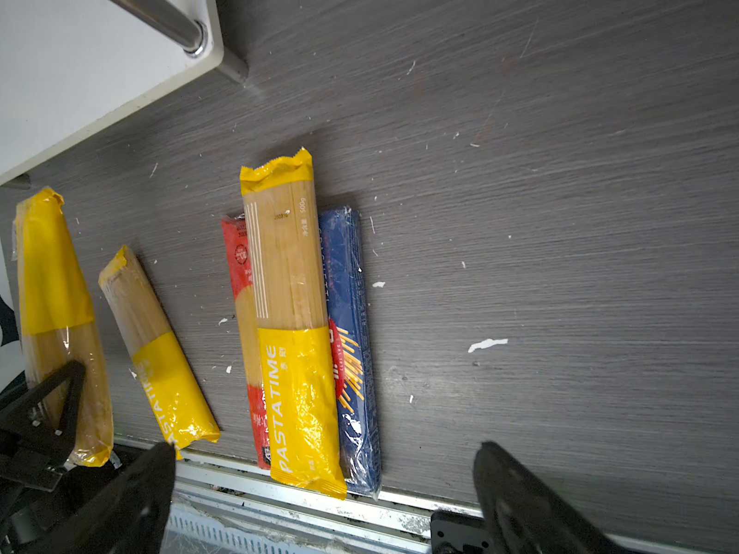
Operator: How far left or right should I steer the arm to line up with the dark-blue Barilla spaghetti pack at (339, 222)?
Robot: 0.1 inches right.
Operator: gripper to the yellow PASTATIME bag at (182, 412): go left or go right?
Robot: Left.
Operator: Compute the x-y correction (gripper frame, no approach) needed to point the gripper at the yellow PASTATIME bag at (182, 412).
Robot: 8.2 inches left, 10.0 inches down.
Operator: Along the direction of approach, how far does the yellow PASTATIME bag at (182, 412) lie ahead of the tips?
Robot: 9.4 inches.
